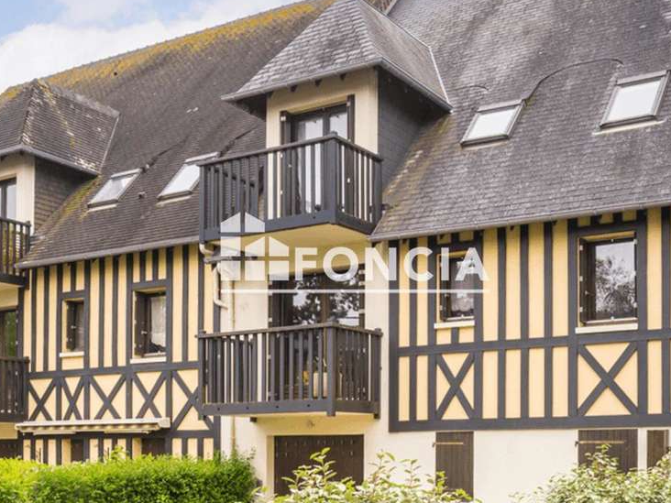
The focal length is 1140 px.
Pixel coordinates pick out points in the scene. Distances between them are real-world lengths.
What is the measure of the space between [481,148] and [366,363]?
3.25 m

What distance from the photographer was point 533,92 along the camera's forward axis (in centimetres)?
1552

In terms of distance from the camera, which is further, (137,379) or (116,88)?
(116,88)

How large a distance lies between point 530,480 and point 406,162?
4.77m

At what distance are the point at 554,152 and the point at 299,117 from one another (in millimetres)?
3815

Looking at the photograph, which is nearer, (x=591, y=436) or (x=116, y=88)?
(x=591, y=436)

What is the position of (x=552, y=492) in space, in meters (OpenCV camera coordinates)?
(1.96, 2.18, 10.30)

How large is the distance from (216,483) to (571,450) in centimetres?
479

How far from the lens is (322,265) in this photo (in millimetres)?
15606

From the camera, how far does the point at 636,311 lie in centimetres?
1310

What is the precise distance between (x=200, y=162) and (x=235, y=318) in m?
2.24

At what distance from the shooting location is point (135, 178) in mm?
19009

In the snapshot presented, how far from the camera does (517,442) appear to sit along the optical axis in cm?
1359

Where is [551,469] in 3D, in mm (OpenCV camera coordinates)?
(2526, 2552, 13325)

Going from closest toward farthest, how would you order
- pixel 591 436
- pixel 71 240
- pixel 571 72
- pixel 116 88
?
1. pixel 591 436
2. pixel 571 72
3. pixel 71 240
4. pixel 116 88

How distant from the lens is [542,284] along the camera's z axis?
1367 cm

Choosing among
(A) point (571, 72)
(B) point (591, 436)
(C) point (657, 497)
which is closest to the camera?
(C) point (657, 497)

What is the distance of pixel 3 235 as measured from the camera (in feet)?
61.2

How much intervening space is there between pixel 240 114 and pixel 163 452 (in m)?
5.57

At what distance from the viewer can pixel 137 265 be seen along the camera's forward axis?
17.4 metres

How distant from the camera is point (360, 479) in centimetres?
1483

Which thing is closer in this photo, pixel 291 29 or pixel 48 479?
pixel 48 479

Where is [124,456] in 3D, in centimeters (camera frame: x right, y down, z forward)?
(-277, 270, 1505)
